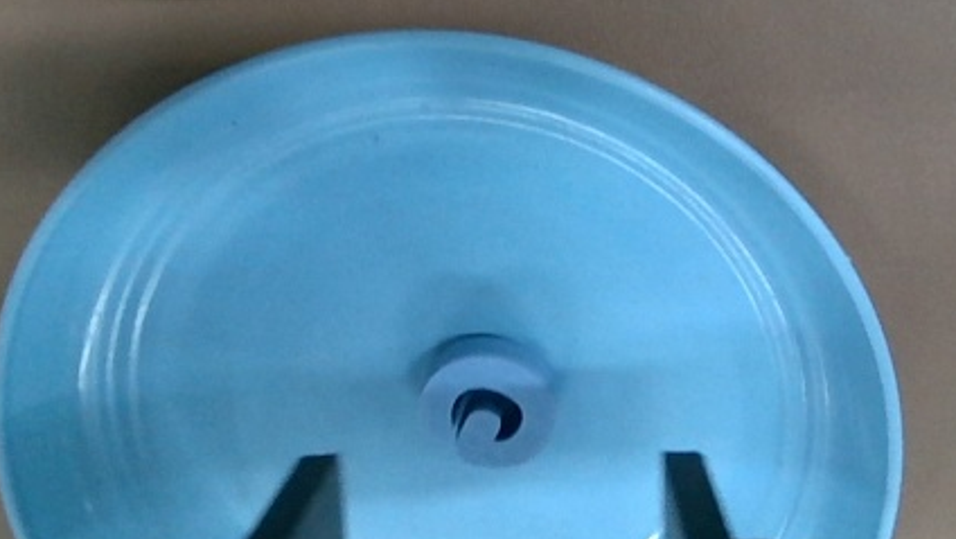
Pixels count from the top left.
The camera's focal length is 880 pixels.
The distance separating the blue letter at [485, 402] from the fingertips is 33 mm.
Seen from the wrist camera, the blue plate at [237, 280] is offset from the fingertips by 60 mm left.
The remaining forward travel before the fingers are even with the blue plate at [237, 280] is 33 mm.
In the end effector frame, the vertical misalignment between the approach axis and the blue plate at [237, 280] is 32 mm up.
